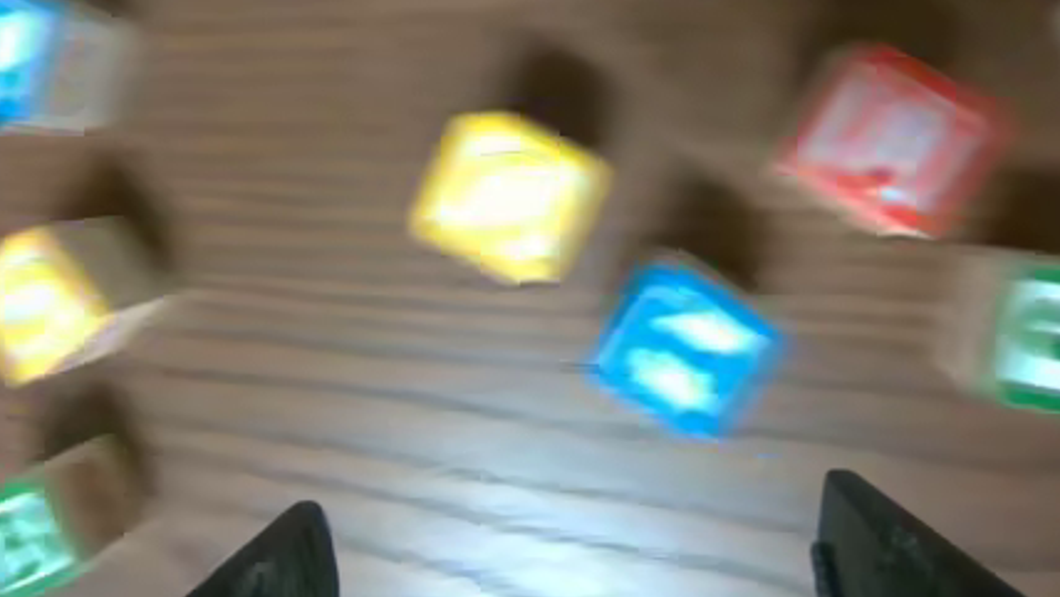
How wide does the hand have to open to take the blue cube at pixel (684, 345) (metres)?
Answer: 0.035 metres
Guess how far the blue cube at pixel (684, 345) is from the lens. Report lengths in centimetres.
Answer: 17.5 centimetres
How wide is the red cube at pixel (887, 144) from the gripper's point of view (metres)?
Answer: 0.035 metres
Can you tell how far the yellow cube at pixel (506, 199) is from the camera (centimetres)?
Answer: 17.7 centimetres
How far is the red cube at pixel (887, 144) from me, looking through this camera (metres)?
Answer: 0.163 metres
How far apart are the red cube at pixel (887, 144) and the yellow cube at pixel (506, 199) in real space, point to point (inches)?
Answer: 3.2 inches
